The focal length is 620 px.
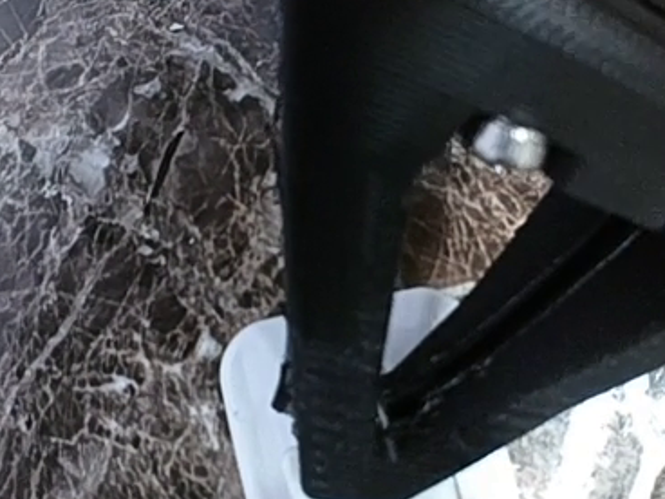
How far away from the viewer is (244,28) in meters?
0.15

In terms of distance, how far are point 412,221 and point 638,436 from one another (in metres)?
0.07

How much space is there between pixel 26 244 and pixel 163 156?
3.9cm

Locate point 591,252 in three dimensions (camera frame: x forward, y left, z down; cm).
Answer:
(7.4, -3.3, 0.0)

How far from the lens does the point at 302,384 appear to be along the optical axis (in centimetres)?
6.9

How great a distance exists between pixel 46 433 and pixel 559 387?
0.11 metres

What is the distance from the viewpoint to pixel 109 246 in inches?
5.28

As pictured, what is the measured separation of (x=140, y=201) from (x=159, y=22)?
0.166ft

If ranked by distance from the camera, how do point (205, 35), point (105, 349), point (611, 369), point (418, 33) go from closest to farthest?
point (418, 33) < point (611, 369) < point (105, 349) < point (205, 35)

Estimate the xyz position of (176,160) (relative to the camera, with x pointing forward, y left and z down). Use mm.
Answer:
(141, 36, -21)

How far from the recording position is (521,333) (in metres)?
0.08

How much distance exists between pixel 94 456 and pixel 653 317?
11.0 cm

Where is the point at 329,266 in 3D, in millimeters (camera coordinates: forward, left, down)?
(54, 0, 1)

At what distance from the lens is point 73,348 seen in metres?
0.13

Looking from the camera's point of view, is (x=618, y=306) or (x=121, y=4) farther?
(x=121, y=4)

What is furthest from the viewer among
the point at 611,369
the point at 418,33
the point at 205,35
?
the point at 205,35

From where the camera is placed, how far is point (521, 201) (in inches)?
5.47

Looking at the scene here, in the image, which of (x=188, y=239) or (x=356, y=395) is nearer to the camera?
(x=356, y=395)

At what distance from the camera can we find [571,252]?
0.08 metres

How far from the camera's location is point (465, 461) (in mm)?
80

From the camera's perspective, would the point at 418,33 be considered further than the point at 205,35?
No

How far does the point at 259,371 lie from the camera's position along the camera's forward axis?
4.83 inches
